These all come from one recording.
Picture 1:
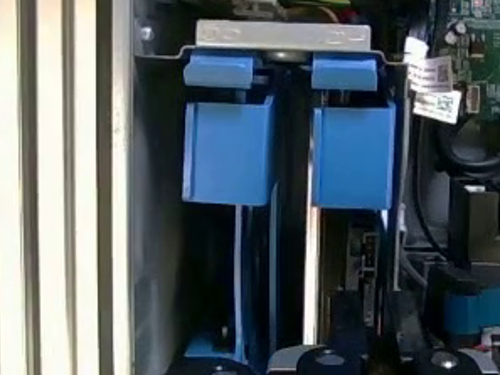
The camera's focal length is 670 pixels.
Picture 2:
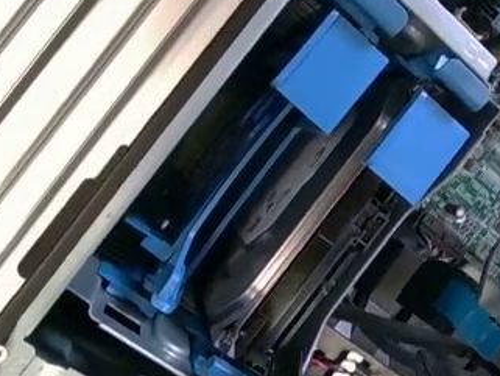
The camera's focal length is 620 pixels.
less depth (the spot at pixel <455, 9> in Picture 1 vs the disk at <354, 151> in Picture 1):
the disk at <354, 151> in Picture 1
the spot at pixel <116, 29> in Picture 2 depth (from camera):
12 inches
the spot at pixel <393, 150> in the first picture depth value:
7 inches
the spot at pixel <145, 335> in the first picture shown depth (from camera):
7 inches
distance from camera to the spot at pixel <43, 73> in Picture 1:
14 inches
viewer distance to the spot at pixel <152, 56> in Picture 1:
7 inches
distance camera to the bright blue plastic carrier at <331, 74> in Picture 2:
6 inches
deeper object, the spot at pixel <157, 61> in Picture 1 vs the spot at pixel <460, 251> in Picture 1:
the spot at pixel <460, 251> in Picture 1
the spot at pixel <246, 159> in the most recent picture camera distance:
7 inches
